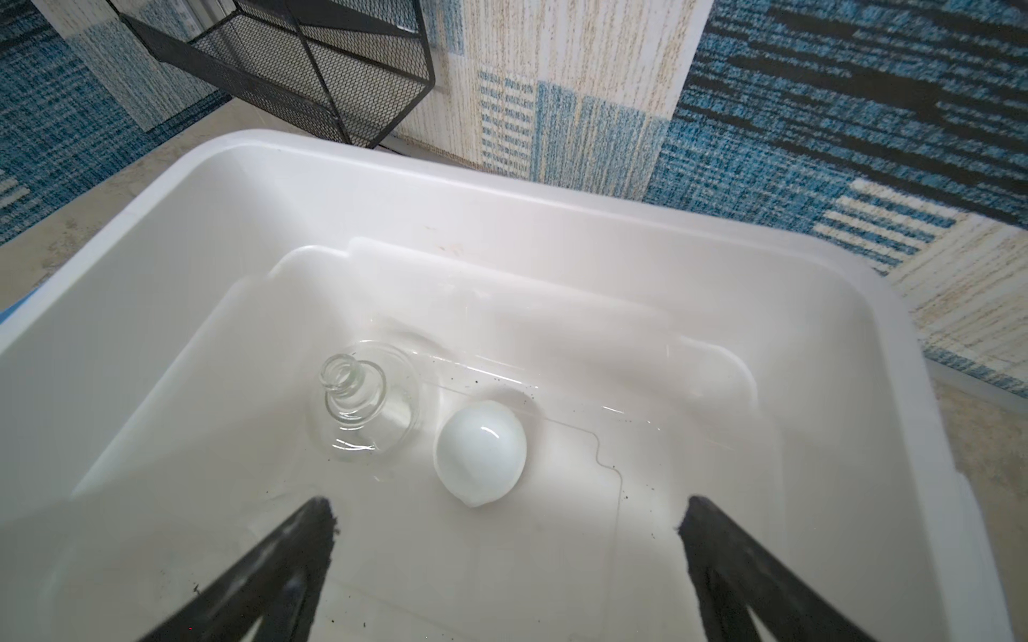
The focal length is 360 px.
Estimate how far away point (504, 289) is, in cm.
21.8
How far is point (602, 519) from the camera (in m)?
0.25
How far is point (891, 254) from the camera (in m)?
0.29
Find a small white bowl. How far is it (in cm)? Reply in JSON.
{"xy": [480, 442], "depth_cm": 27.2}
